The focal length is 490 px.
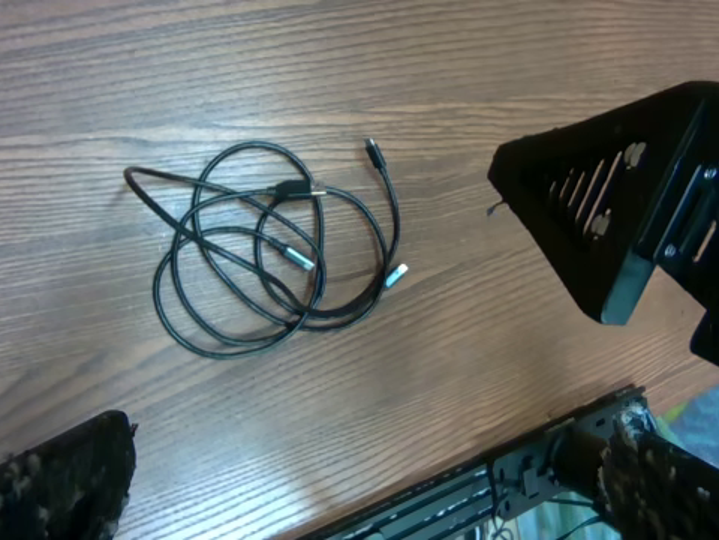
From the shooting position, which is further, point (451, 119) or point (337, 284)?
point (451, 119)

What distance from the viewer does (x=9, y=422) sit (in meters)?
0.351

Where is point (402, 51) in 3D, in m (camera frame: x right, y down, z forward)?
(0.042, -0.214, 0.476)

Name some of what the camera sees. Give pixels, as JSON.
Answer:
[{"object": "cables", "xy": [270, 246]}]

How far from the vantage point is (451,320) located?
1.640ft

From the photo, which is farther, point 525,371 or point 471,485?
point 525,371

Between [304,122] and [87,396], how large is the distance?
0.283m

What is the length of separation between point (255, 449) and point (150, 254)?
18.5 centimetres

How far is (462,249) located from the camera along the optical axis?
1.656 feet

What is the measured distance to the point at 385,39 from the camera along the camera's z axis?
469 mm

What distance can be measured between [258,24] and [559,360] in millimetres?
471

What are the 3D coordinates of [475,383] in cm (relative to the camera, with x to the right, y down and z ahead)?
(12.4, 12.0, 51.2)

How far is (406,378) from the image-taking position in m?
0.479

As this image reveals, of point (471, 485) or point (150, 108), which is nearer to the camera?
point (150, 108)

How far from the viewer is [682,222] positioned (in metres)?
0.122

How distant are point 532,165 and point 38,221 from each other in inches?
13.71

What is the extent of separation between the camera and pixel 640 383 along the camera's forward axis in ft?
2.017

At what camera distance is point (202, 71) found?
0.403 metres
